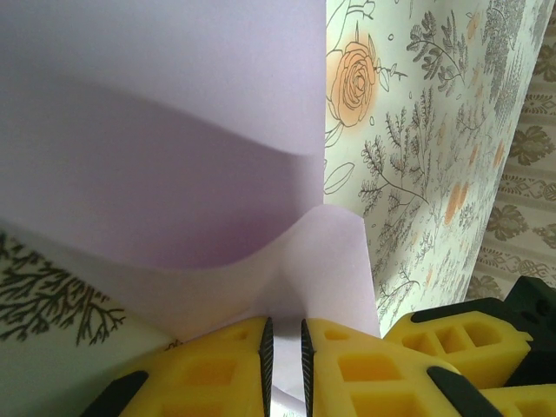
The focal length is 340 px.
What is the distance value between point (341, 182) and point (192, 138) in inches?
2.63

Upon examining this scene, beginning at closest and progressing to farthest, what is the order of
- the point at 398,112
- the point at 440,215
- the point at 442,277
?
1. the point at 398,112
2. the point at 440,215
3. the point at 442,277

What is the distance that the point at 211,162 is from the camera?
0.071m

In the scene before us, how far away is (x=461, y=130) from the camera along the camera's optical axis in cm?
24.6

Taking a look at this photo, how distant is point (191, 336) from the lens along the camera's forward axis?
0.078m

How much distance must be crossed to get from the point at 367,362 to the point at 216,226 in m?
0.044

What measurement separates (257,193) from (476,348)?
9.8 cm

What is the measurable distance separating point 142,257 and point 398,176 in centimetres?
13.4

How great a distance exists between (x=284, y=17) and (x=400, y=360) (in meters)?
0.078

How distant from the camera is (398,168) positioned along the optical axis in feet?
0.530

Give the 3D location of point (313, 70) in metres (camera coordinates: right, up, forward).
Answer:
(0.009, 0.037, 0.090)

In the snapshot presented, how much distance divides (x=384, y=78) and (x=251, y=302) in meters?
0.094

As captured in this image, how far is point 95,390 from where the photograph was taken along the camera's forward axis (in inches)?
2.54

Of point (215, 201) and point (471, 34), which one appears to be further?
point (471, 34)

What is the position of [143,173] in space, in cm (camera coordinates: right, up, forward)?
(-2.5, 0.6, 6.0)

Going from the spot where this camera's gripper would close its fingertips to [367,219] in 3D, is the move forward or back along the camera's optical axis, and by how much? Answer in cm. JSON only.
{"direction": "forward", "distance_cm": 5.5}

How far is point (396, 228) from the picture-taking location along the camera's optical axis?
7.27 inches

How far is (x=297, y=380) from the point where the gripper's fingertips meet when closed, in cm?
3.3

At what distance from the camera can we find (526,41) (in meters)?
0.380

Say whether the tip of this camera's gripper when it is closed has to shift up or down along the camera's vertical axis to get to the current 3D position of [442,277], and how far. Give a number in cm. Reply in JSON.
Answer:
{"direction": "down", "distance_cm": 3.7}

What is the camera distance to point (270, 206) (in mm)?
89

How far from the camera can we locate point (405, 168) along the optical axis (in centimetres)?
17.0

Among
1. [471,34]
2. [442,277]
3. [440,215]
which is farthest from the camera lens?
[442,277]

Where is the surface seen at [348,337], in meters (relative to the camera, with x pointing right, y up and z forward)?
(0.015, -0.029, 0.077)

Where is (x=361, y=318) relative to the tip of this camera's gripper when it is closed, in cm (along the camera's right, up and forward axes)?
(3.0, -0.8, 3.8)

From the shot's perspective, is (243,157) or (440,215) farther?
(440,215)

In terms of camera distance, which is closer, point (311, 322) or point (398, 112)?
point (311, 322)
